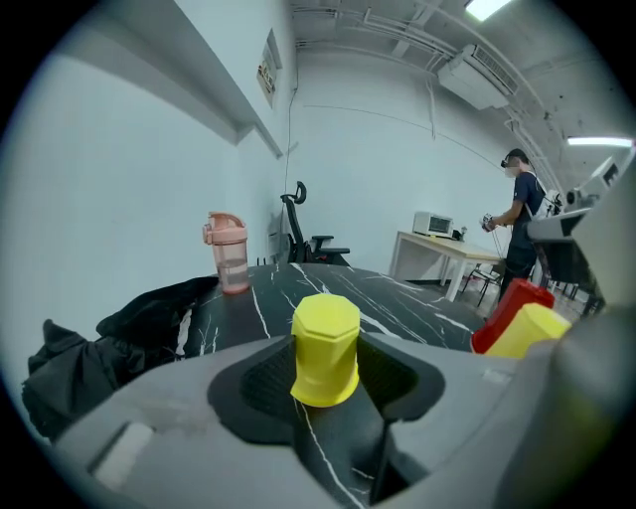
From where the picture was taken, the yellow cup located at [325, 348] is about 9.7 cm away.
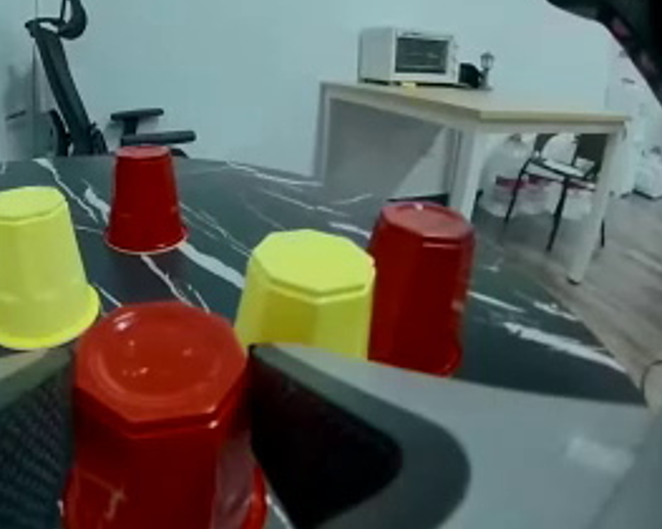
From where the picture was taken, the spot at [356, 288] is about 12.9 cm away.
